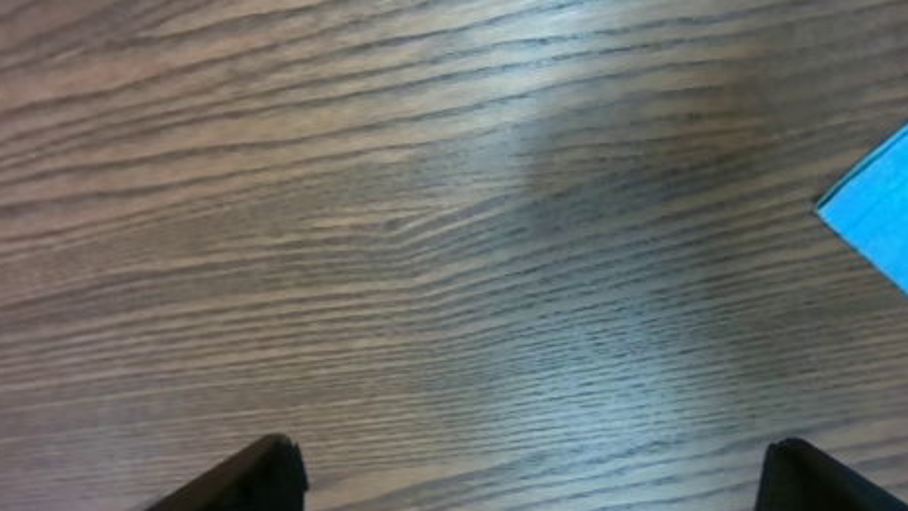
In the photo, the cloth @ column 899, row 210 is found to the right of the gripper.
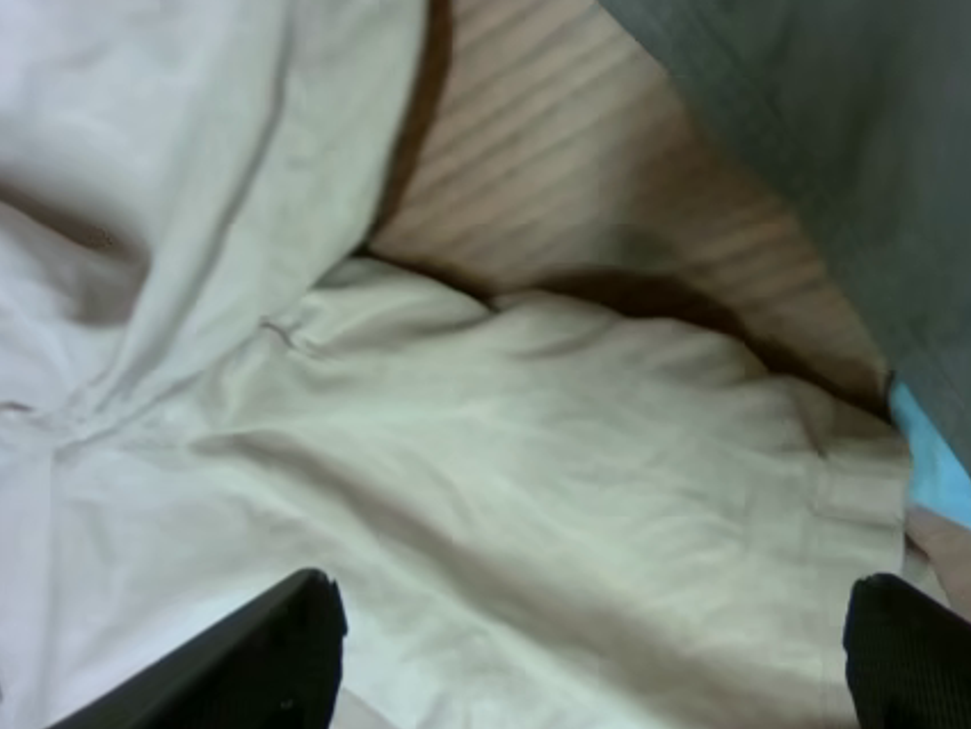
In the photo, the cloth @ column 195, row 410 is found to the left of the gripper.
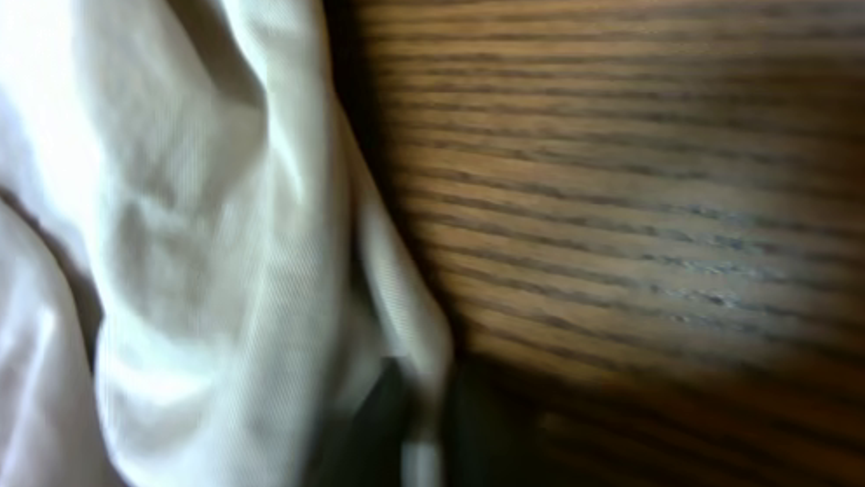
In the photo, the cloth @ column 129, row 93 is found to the left of the gripper.
